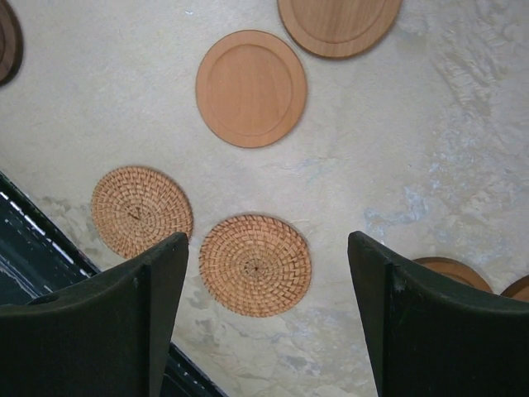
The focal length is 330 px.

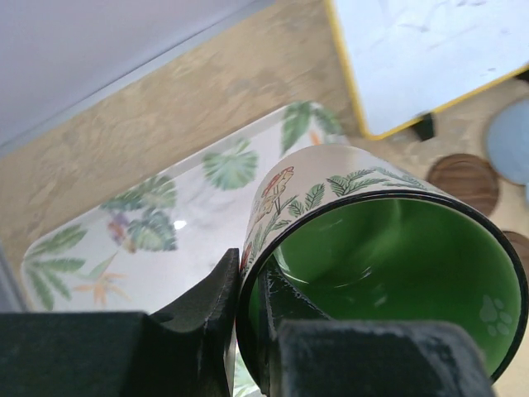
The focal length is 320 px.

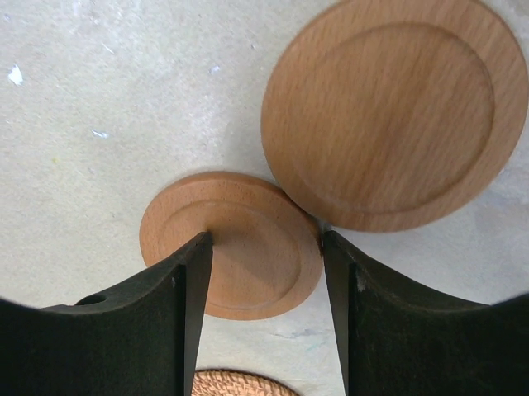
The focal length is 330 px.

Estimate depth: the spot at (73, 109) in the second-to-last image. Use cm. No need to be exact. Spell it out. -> forty-four centimetres
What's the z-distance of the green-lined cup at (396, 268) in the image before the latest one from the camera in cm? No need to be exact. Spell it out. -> nineteen centimetres
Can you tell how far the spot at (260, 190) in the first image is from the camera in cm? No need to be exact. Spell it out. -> twenty-nine centimetres
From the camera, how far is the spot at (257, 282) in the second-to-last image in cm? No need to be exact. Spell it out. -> eleven centimetres
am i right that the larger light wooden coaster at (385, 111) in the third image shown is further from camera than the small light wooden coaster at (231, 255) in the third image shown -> no
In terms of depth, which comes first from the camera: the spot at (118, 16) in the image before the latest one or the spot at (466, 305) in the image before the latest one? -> the spot at (466, 305) in the image before the latest one
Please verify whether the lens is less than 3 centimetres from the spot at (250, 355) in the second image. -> no
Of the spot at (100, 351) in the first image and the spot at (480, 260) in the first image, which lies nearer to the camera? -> the spot at (100, 351) in the first image
